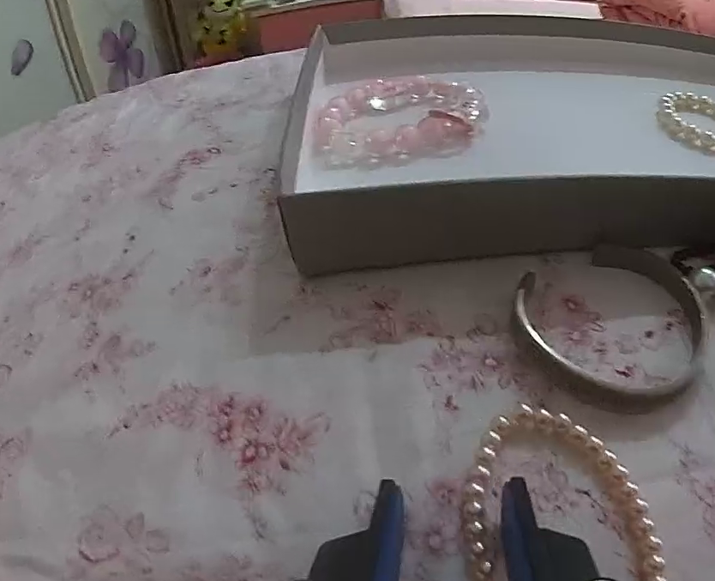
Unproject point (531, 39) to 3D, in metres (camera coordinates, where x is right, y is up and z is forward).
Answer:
(0.107, 0.172, 0.310)

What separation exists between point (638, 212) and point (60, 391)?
0.704 feet

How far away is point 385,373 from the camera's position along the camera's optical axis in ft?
0.50

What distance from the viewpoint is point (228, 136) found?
0.28m

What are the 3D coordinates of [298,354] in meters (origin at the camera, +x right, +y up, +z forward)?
(-0.018, -0.019, 0.163)

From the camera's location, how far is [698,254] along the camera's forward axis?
17.0cm

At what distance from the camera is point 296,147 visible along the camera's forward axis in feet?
0.68

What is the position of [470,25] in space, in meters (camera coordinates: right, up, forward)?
(0.065, 0.176, 0.309)

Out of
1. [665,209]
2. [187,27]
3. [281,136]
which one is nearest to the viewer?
[665,209]

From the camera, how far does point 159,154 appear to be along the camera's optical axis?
0.28 m

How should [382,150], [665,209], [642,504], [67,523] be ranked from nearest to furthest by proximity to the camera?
[642,504]
[67,523]
[665,209]
[382,150]

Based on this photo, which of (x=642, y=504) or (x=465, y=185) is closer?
(x=642, y=504)

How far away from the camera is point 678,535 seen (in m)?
0.10

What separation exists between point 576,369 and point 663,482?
40mm

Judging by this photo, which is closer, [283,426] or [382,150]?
[283,426]

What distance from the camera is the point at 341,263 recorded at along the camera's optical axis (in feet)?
0.60

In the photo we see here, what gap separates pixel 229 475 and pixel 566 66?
31.2 cm

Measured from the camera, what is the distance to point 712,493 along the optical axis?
0.356ft

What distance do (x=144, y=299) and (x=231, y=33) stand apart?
197.5cm

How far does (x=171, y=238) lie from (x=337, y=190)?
0.10 meters

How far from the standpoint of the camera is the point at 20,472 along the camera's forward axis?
145mm

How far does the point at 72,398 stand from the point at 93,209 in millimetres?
126
